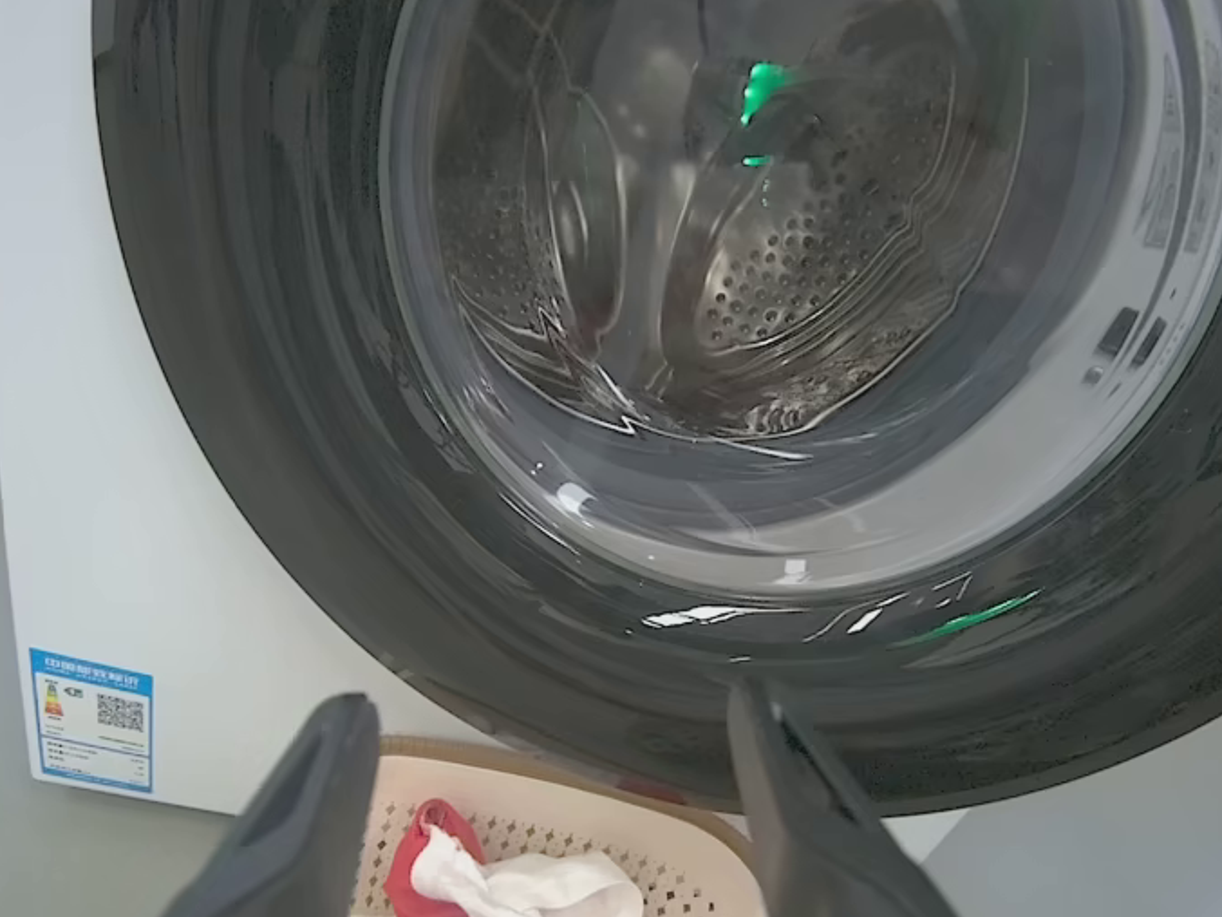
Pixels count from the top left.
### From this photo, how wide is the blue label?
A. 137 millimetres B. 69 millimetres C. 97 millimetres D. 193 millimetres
B

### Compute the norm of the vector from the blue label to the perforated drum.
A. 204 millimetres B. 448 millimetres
B

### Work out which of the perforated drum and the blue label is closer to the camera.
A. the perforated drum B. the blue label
A

